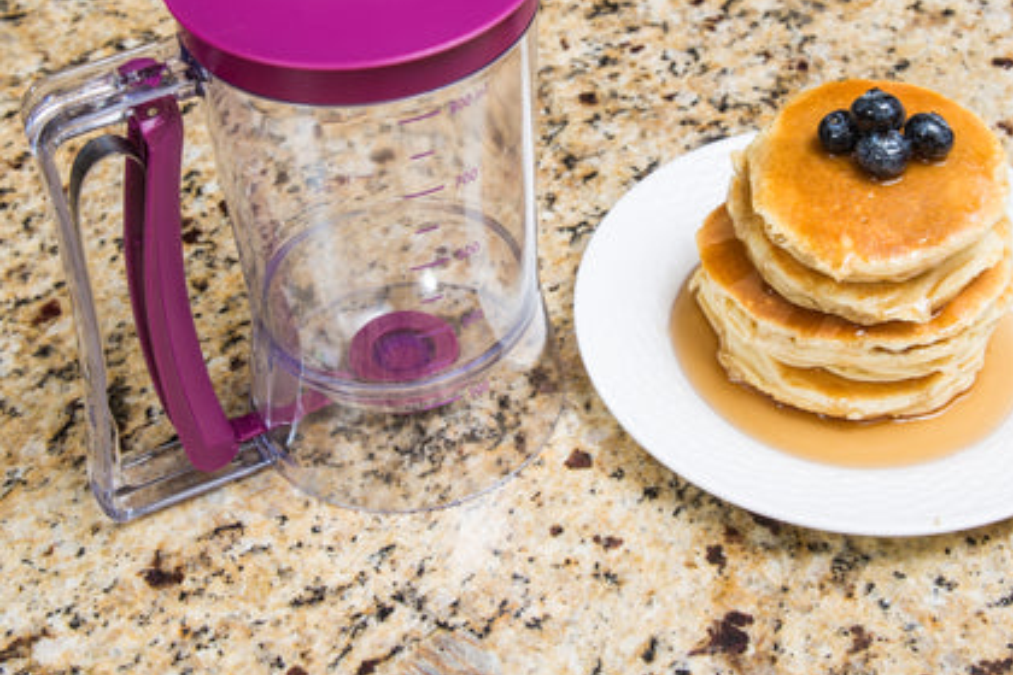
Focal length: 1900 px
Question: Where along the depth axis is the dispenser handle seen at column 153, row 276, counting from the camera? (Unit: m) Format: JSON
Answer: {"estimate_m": 0.602}

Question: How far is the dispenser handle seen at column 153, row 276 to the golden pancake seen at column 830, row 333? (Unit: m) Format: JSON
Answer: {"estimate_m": 0.230}

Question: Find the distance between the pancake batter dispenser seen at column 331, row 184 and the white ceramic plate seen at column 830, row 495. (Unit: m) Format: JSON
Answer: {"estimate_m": 0.201}

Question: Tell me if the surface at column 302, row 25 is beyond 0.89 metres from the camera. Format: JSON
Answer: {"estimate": false}

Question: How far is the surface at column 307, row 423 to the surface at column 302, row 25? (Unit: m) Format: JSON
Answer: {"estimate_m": 0.172}

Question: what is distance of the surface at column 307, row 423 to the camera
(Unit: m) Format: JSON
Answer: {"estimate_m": 0.667}

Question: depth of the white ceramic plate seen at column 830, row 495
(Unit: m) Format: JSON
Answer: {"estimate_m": 0.631}

